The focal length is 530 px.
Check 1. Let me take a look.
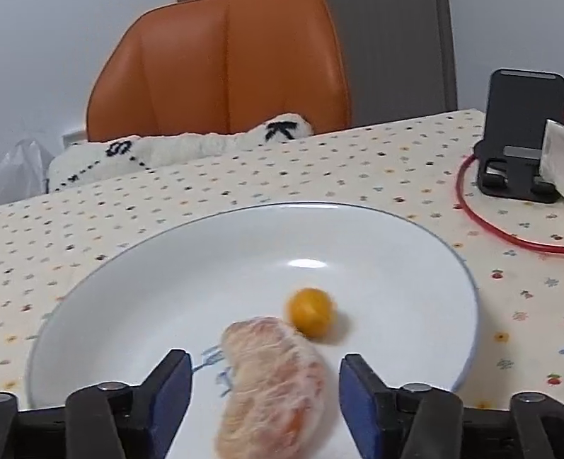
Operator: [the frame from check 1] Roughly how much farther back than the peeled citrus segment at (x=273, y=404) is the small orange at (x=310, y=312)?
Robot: 2.1 in
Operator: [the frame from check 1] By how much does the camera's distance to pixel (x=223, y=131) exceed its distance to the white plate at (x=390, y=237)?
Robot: 23.6 in
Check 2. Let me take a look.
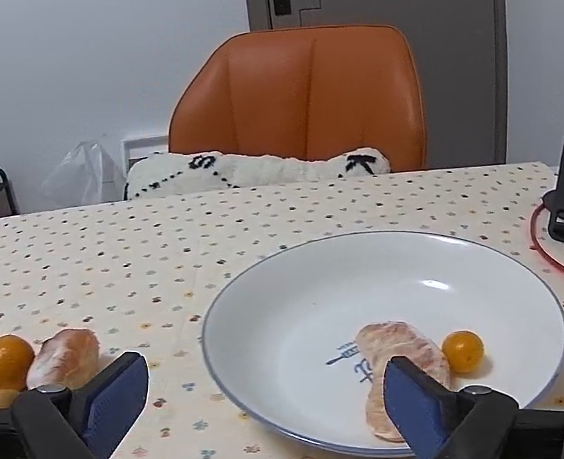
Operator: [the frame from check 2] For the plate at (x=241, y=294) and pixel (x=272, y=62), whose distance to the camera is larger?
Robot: Pixel (x=272, y=62)
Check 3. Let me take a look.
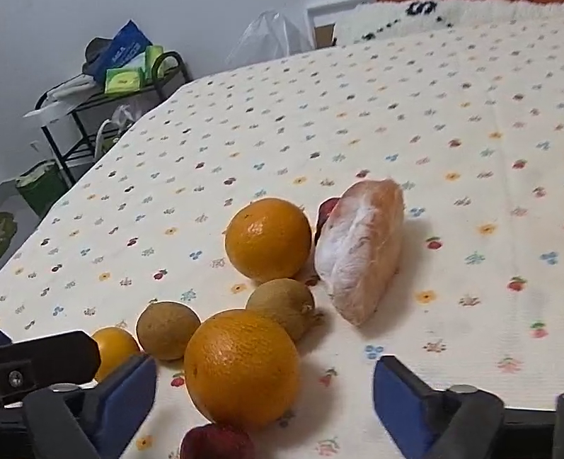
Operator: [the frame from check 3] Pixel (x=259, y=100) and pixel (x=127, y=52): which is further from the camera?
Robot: Pixel (x=127, y=52)
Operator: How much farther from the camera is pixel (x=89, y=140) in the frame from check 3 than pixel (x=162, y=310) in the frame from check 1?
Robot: 69.6 in
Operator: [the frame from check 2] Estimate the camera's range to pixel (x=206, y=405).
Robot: 11.6 in
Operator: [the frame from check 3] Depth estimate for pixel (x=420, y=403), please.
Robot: 4.0 in
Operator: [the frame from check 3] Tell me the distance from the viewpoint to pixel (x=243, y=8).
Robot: 69.2 in
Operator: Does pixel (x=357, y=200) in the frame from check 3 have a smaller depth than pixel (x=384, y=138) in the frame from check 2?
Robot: Yes
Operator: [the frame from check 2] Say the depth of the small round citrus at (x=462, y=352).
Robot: 10.8 in
